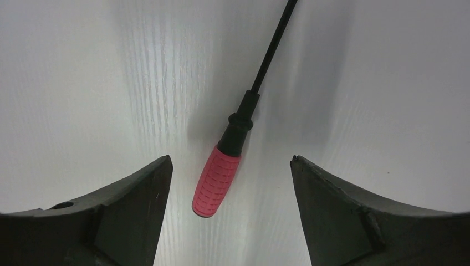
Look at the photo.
**Question:** The screwdriver, left or right of the fingertips, and how much (centimeters)? Tell me briefly.
**Answer:** The TCP must translate sideways to align with the screwdriver, by 0.7 cm left.

**Question:** What is the depth value of the screwdriver (centimeters)? Tell me briefly.
**Answer:** From the viewpoint of this photo, the screwdriver is 15.5 cm away.

